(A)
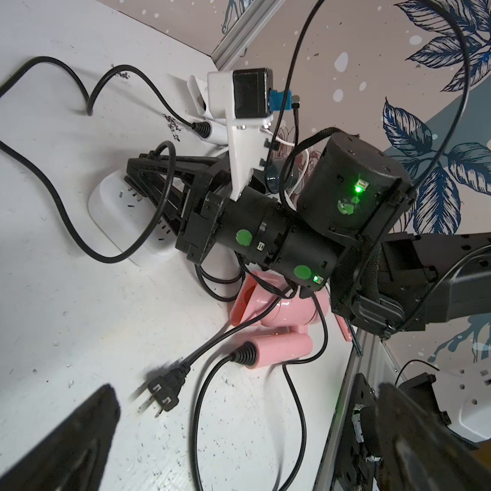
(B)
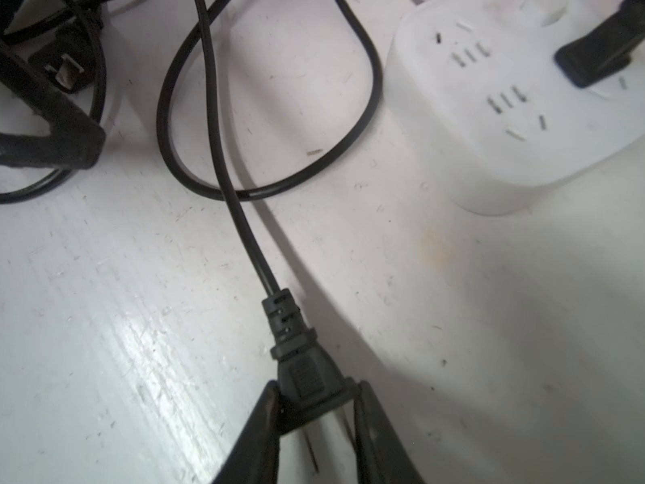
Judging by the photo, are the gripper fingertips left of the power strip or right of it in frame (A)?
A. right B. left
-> A.
